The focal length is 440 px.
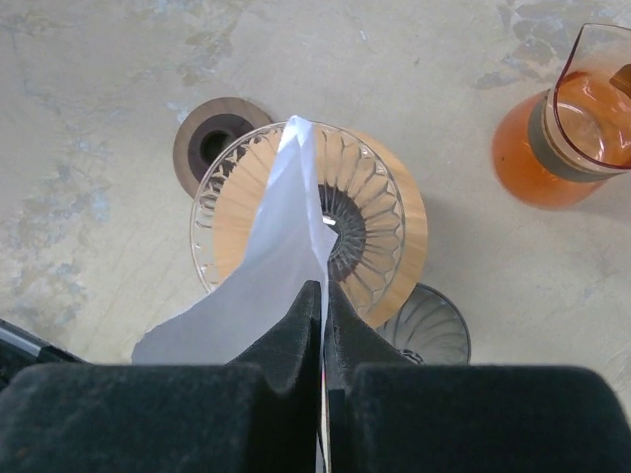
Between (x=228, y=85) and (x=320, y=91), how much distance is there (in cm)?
8.7

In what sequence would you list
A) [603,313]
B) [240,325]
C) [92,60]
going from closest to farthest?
1. [240,325]
2. [603,313]
3. [92,60]

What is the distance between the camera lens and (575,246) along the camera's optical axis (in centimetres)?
34.0

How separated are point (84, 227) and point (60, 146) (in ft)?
0.283

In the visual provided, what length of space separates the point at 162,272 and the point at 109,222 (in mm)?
75

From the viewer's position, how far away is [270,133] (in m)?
0.202

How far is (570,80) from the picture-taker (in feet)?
0.812

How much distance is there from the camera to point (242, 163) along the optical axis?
0.673 ft

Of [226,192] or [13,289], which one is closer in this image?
[226,192]

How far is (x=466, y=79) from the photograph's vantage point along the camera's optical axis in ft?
1.183

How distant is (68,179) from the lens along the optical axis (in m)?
0.437

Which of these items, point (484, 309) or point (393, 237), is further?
point (484, 309)

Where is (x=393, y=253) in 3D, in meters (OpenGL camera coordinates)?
(0.039, -0.008, -0.216)

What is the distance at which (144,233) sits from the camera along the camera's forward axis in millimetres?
418

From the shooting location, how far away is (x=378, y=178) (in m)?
0.216

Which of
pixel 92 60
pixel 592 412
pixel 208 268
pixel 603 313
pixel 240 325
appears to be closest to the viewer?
pixel 592 412

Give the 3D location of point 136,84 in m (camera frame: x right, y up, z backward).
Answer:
(-0.173, 0.147, -0.424)

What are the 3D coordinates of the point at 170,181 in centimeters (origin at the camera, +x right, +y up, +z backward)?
(-13.7, 5.2, -41.4)

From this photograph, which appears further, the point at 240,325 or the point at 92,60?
the point at 92,60

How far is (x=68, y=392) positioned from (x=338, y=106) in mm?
373

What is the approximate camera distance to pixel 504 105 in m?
0.355

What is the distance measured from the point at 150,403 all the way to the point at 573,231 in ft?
1.241

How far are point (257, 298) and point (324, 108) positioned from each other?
0.944 feet
